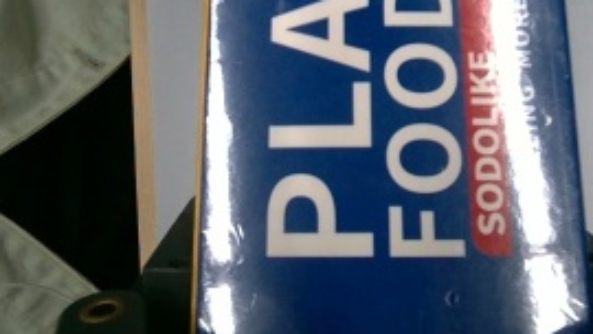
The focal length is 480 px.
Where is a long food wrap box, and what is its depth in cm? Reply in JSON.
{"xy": [396, 330], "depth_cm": 7.0}
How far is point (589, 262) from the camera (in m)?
0.072
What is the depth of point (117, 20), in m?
0.340
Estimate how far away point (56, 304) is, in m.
0.305
